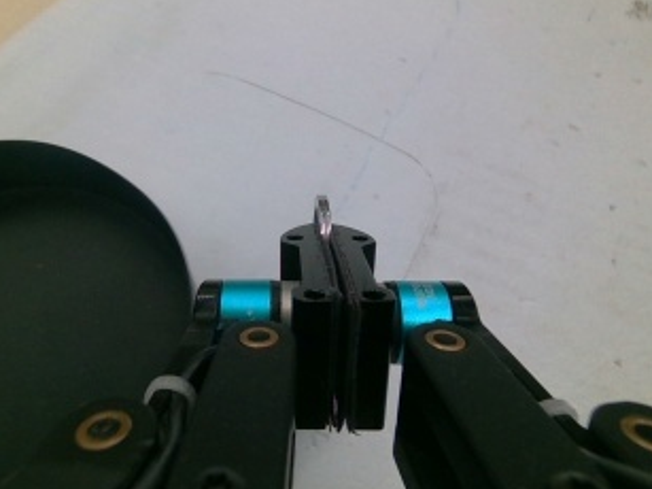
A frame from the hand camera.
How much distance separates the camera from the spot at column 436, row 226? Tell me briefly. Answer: Depth: 19.8cm.
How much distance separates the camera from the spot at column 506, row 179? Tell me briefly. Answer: Depth: 21.3cm.
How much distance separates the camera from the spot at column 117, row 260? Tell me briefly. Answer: Depth: 17.5cm.
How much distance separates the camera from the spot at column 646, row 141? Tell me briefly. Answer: Depth: 23.2cm.
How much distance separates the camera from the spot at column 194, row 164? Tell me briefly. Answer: Depth: 20.1cm.
